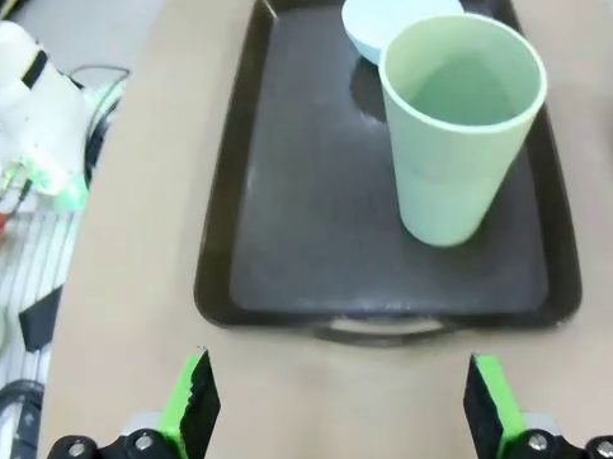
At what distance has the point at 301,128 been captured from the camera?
0.413 m

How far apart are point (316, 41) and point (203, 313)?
0.302 meters

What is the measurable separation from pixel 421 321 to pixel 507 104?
6.41 inches

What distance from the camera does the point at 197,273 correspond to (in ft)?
1.142

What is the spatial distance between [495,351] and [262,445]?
18.1cm

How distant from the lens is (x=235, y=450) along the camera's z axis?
0.308 metres

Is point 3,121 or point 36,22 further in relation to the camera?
point 36,22

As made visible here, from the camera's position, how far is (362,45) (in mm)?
386

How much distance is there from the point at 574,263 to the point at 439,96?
158 mm

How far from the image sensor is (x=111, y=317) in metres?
0.376

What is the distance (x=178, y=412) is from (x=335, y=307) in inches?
9.39

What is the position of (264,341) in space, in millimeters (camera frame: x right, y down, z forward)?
(-32, 85, 341)

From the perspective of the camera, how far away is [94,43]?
79.17 inches

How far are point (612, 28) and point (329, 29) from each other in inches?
12.86

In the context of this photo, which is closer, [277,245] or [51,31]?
[277,245]

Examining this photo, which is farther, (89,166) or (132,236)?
(89,166)

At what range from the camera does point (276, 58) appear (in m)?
0.458

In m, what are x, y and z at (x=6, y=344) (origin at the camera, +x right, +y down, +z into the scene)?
(-0.432, 0.162, 0.551)

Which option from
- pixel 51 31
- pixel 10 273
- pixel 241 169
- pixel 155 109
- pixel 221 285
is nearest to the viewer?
pixel 221 285

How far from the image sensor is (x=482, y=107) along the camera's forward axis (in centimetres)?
26.4

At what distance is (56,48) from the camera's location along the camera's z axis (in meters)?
2.093

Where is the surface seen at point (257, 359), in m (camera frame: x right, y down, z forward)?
(-0.038, 0.097, 0.336)

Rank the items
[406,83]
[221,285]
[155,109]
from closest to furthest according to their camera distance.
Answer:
1. [406,83]
2. [221,285]
3. [155,109]
